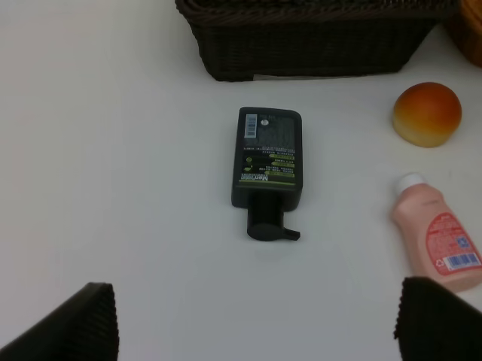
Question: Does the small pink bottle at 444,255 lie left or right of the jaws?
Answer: Compared with the jaws, the small pink bottle at 444,255 is off to the right.

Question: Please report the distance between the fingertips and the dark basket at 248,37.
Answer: The distance from the fingertips to the dark basket at 248,37 is 0.389 m.

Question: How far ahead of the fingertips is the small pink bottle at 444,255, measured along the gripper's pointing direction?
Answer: Ignoring sideways offset, the small pink bottle at 444,255 is ahead of the fingertips along the gripper's pointing direction by 0.218 m.

